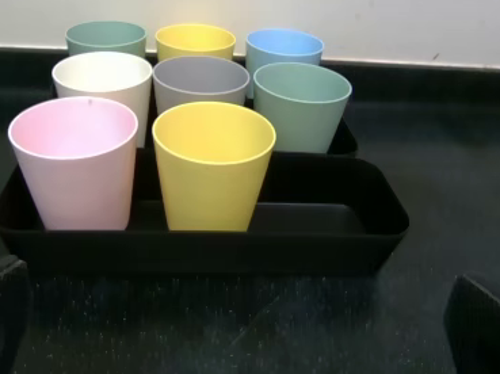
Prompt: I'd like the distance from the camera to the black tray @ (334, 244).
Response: It's roughly 27.2 centimetres from the lens.

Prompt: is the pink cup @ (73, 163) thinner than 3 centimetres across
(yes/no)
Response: No

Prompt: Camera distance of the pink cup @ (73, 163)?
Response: Looks like 23.6 centimetres.

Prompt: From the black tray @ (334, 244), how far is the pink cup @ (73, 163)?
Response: About 16.2 centimetres.

